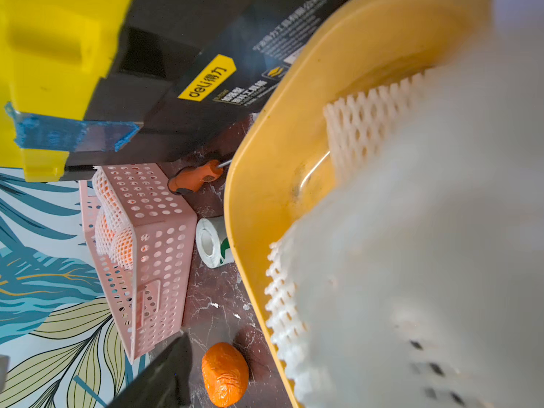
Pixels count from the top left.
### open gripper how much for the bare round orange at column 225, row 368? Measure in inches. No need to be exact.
2

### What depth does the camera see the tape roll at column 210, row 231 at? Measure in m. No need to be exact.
0.27

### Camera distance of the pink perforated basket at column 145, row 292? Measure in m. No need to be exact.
0.32

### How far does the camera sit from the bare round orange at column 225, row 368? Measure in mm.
283

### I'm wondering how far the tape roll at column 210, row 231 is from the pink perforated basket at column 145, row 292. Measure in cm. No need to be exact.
14

